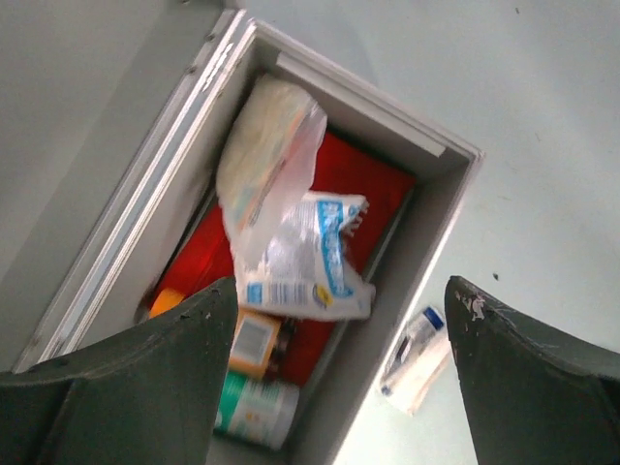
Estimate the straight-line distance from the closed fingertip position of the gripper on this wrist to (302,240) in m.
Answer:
0.134

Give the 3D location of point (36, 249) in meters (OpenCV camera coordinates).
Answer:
(-0.139, 0.009, 0.223)

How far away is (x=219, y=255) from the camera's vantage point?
30.9 centimetres

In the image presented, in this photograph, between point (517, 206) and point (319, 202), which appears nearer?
point (319, 202)

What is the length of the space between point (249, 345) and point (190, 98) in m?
0.164

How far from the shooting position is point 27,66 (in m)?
0.174

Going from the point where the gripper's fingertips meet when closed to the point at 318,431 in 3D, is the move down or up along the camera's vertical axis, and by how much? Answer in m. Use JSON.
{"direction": "down", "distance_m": 0.112}

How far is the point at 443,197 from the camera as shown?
264 millimetres

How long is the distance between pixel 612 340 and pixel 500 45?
0.296 m

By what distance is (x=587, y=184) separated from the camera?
0.371m

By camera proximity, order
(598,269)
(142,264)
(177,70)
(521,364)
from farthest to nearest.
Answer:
(598,269) → (142,264) → (177,70) → (521,364)

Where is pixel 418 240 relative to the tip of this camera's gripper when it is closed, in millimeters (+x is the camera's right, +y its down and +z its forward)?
(61, -14, 121)

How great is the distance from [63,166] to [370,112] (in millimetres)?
167

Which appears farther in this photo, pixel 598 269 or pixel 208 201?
pixel 598 269

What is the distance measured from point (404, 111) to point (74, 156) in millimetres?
181

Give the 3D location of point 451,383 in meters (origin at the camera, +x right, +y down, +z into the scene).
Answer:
(0.124, 0.132, 0.355)

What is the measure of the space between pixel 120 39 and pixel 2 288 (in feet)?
0.454

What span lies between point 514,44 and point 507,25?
0.061 feet

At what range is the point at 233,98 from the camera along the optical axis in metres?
0.269

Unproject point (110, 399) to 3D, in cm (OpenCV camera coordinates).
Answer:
(-3.3, 2.8, 7.1)

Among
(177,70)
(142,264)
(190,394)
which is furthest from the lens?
(142,264)

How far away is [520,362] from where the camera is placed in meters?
0.081

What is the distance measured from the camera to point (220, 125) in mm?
273

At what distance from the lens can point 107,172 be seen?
0.227 meters

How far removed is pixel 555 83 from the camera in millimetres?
372

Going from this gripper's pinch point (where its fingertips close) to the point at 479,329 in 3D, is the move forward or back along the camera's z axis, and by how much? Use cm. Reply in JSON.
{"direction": "back", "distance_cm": 4.1}

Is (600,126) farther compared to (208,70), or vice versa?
(600,126)
